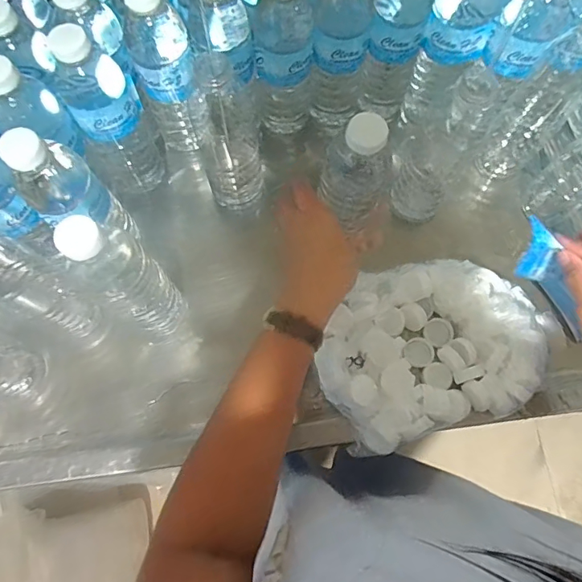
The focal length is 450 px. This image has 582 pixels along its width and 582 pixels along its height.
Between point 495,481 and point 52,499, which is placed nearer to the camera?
point 52,499

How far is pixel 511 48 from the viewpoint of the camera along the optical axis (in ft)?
1.510

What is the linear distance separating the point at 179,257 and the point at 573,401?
1.525ft

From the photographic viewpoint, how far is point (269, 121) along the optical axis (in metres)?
0.567

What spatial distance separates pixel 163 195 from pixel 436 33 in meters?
0.356

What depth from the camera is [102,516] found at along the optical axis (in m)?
0.885

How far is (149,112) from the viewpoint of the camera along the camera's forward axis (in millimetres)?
531

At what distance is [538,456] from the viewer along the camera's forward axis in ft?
4.260

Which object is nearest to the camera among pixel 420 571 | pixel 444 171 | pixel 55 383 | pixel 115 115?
pixel 420 571

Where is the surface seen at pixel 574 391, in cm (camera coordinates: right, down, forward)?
(30.0, 10.6, 48.0)

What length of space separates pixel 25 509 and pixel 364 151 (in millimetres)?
761

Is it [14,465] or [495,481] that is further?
[495,481]

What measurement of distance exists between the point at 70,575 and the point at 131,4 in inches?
32.26

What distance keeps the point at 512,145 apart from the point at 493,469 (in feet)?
3.467

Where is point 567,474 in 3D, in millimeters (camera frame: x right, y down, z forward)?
(780, 517, 1277)

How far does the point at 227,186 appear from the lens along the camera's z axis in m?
0.506

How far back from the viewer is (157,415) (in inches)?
18.84

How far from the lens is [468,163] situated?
59.0 centimetres

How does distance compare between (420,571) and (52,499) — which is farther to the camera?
(52,499)

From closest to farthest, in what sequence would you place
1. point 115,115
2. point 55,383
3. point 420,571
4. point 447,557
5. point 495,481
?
point 420,571
point 447,557
point 115,115
point 55,383
point 495,481

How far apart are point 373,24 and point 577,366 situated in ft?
1.387

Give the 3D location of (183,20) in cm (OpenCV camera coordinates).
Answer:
(-10.3, -25.8, 43.3)

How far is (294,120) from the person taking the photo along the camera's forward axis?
57.7 cm
